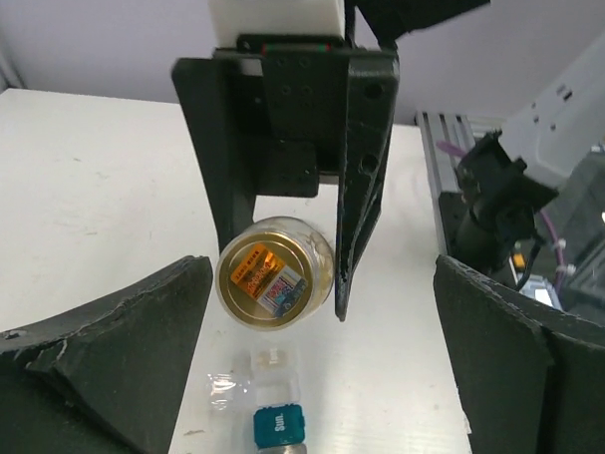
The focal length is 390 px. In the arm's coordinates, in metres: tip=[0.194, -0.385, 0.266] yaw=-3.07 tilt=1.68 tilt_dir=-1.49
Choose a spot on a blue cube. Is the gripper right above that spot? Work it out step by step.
Blue cube: pixel (277, 427)
Going straight down, the gripper lands at: (319, 268)
Gap right in the picture ≈ -0.023 m
Gap up in the picture ≈ 0.011 m (measured parallel to the ground, though from here the point appears below the landing spot)
Picture right, in the arm's axes = (cos(yaw), sin(yaw)) = (cos(-3.07), sin(-3.07)) = (-0.997, -0.072)
Picture up, in the arm's axes = (-sin(yaw), cos(yaw)) = (0.072, -0.997)
Move = gap right * picture right + gap up * picture up = -0.023 * (-0.997, -0.072) + 0.011 * (0.072, -0.997) = (0.024, -0.009) m
Goal = tip + move = (0.194, -0.385) + (0.024, -0.009) = (0.218, -0.394) m
Length of the move = sqrt(0.024^2 + (-0.009)^2) = 0.026 m
Lined up (within 0.02 m)? 0.026 >= 0.02, so no
